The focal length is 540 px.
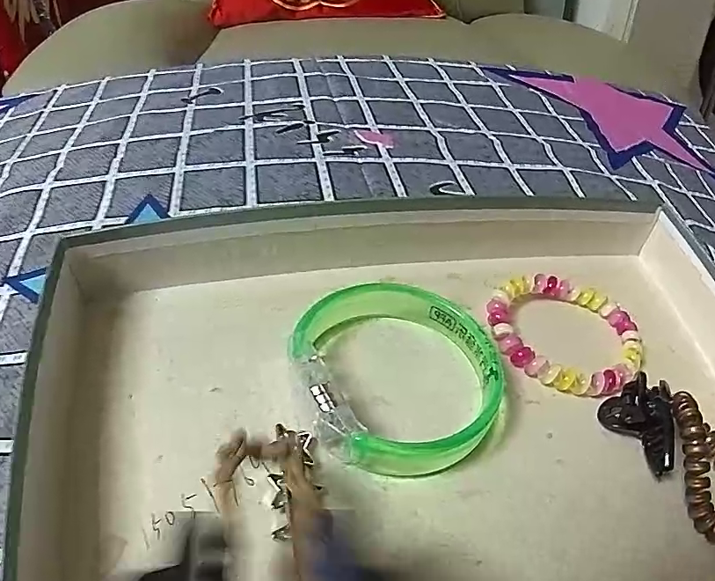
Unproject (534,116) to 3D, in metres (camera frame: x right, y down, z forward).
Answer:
(0.139, -0.137, 0.392)

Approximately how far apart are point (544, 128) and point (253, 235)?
26.6cm

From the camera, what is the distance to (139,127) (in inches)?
13.04

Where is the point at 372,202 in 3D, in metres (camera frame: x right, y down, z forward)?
(0.007, -0.037, 0.224)

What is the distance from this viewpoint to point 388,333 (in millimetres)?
212

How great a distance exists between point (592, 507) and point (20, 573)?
0.18 meters

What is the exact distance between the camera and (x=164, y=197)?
0.27 metres

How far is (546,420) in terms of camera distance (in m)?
0.19

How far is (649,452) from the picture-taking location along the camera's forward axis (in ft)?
0.59

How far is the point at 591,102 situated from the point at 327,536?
440mm

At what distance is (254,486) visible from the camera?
0.527 feet

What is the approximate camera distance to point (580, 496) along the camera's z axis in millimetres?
170

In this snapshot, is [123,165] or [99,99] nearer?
[123,165]

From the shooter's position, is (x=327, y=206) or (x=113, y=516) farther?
(x=327, y=206)

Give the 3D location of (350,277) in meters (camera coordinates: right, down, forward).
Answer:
(-0.003, -0.005, 0.232)

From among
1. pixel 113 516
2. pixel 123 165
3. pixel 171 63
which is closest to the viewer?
pixel 113 516

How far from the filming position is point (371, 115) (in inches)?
13.99

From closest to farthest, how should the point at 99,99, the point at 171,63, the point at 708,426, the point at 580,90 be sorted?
the point at 708,426, the point at 99,99, the point at 580,90, the point at 171,63

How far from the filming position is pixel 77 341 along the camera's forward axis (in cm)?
18.7

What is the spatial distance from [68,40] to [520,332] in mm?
714

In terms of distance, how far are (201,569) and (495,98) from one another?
389 millimetres

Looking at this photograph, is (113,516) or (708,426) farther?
(708,426)

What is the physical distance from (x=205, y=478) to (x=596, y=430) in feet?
0.47
